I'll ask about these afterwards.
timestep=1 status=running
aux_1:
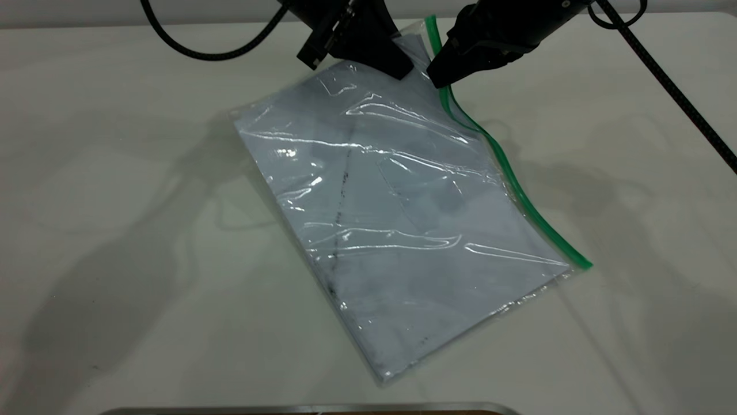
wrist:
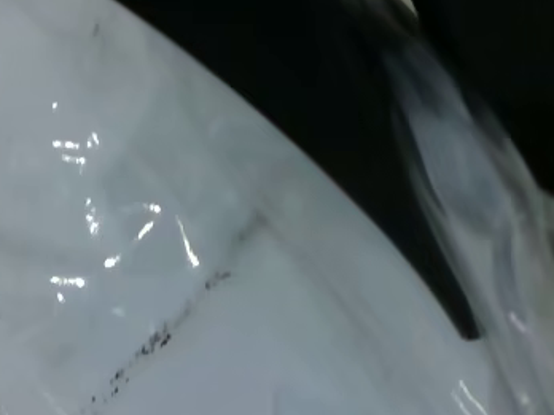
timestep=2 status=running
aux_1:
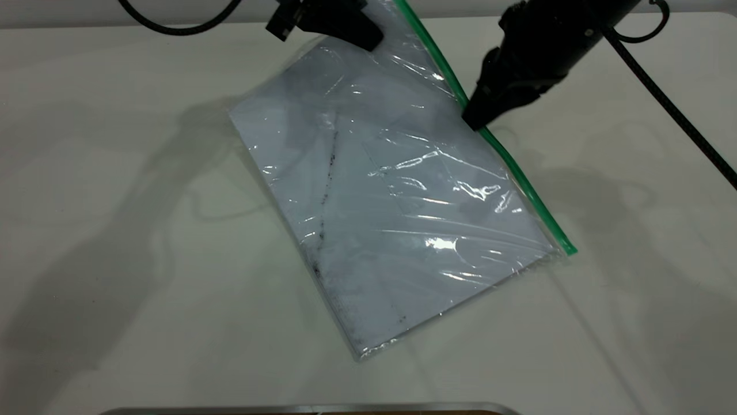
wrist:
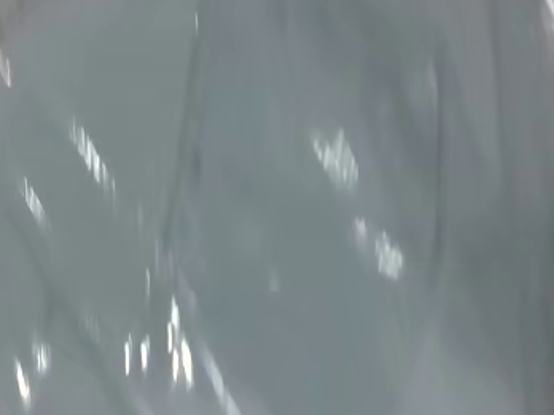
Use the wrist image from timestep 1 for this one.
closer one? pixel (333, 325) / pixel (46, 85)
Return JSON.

{"value": "pixel (333, 325)"}

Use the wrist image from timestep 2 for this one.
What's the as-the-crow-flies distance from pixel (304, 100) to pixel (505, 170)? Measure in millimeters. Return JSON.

{"value_mm": 49}

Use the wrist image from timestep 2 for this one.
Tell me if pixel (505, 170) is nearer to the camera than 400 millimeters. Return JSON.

{"value": true}

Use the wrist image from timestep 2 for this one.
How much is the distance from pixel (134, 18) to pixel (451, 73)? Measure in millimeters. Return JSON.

{"value_mm": 79}

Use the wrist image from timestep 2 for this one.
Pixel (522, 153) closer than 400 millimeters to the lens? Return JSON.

{"value": true}

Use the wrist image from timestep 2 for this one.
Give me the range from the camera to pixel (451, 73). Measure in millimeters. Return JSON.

{"value_mm": 233}

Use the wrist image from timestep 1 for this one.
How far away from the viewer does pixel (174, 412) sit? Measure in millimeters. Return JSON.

{"value_mm": 267}

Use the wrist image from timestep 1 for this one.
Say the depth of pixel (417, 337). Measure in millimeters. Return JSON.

{"value_mm": 254}

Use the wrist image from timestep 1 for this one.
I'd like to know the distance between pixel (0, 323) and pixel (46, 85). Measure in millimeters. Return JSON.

{"value_mm": 77}

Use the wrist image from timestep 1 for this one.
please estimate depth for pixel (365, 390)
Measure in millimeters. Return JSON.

{"value_mm": 255}

